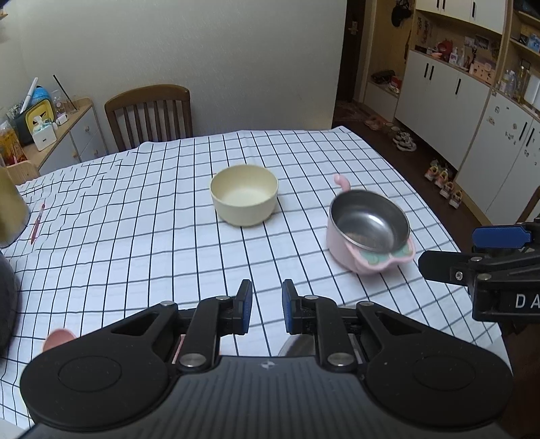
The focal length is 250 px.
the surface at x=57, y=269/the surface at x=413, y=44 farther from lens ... The surface at x=413, y=44.
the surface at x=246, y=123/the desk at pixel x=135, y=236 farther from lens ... The surface at x=246, y=123.
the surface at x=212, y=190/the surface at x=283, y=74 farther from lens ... The surface at x=283, y=74.
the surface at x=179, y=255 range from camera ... 377 mm.
